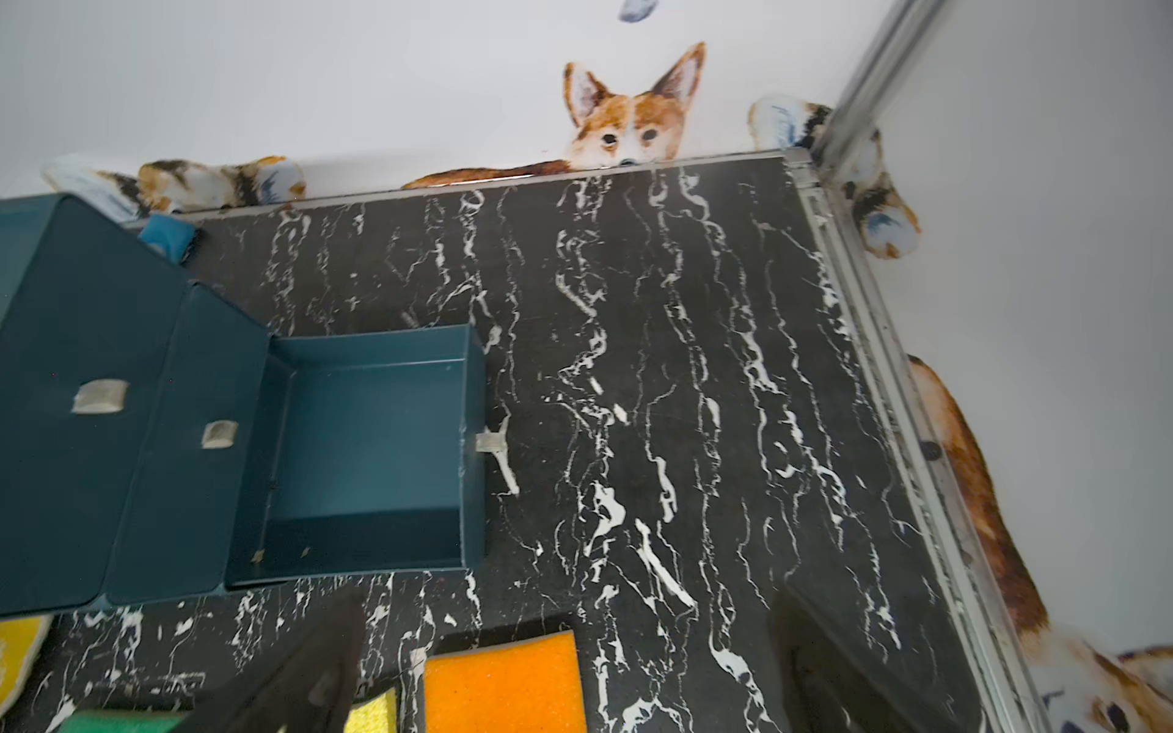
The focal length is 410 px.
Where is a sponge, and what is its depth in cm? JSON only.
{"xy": [511, 688], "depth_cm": 30.1}
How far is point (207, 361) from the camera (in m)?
0.283
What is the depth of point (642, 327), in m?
0.419
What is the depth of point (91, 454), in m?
0.211
